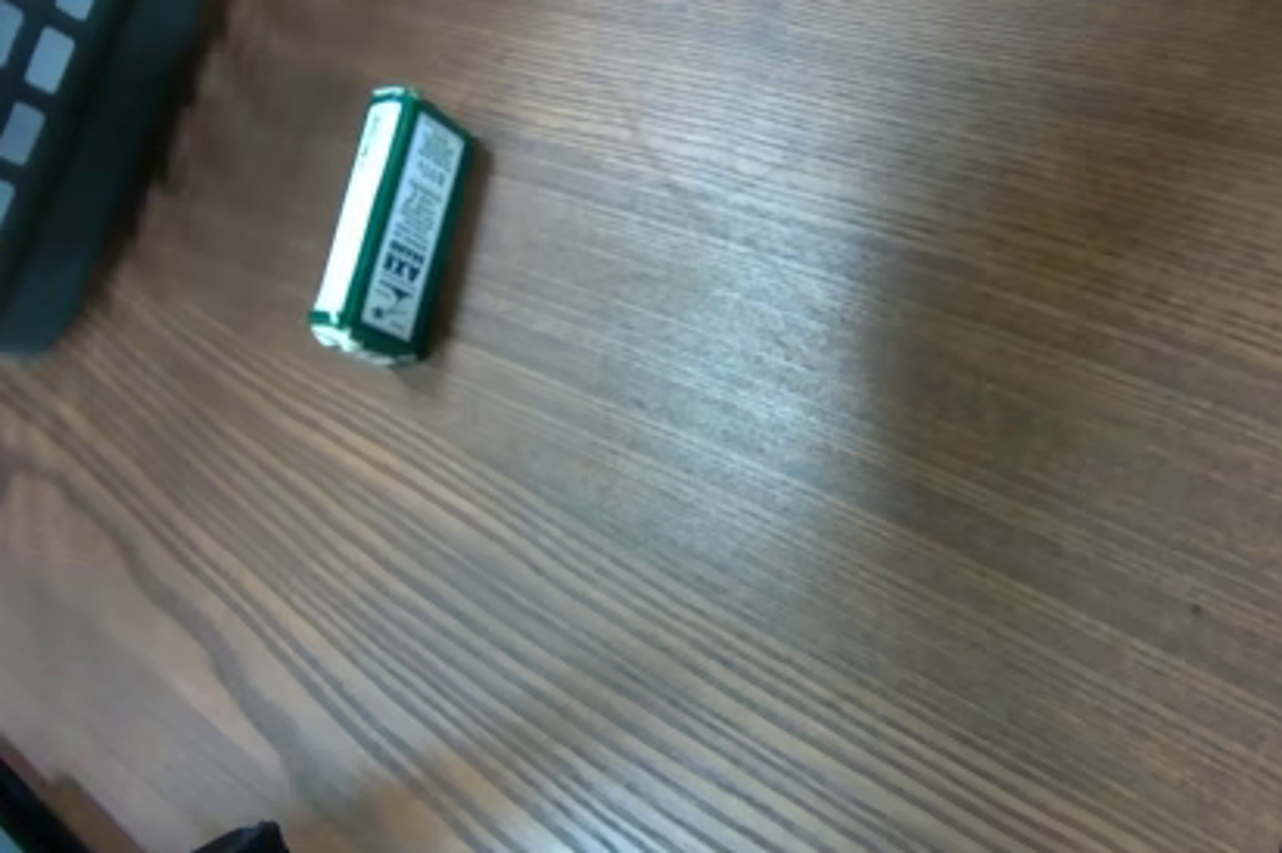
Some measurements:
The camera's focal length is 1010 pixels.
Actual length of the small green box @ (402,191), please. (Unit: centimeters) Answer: 9.9 centimetres
